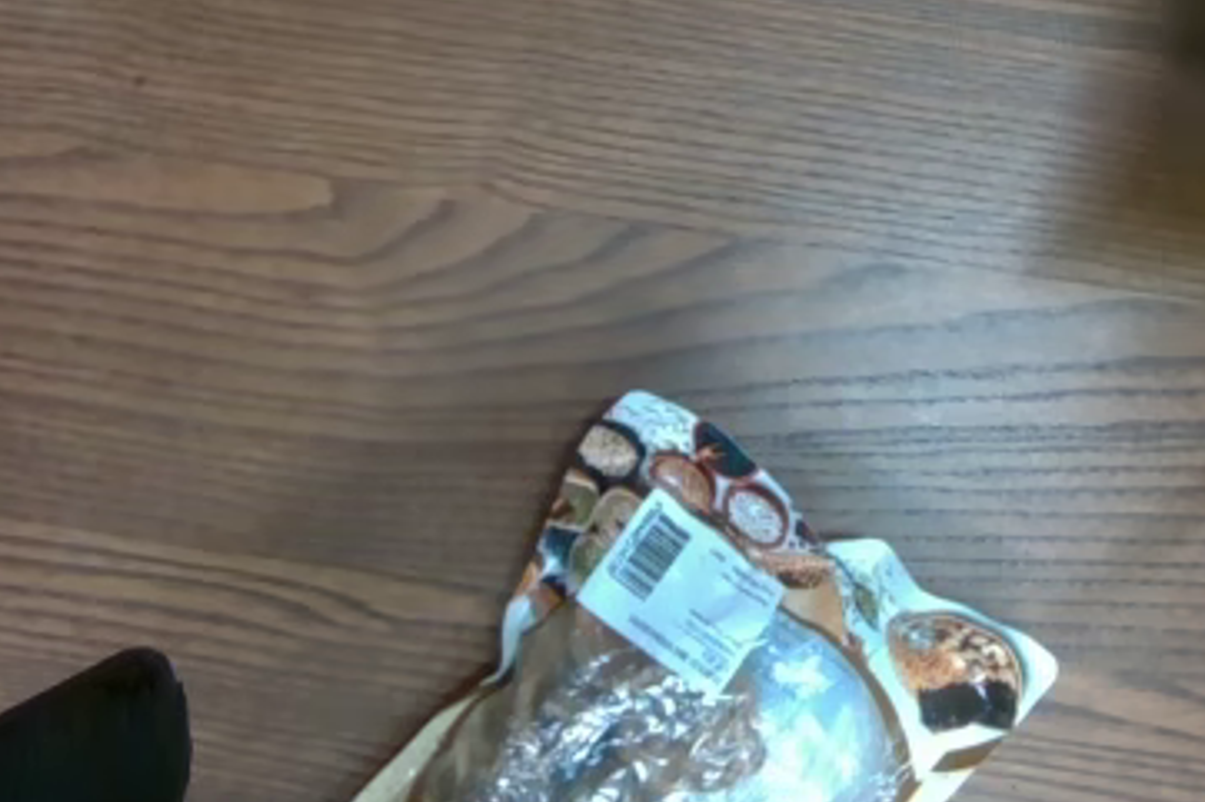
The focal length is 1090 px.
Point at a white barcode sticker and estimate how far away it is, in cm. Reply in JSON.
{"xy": [680, 594], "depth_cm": 30.6}
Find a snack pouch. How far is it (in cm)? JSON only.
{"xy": [740, 710], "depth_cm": 30.1}
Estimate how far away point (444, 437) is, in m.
0.344
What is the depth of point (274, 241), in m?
0.349
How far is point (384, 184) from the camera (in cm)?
35.1
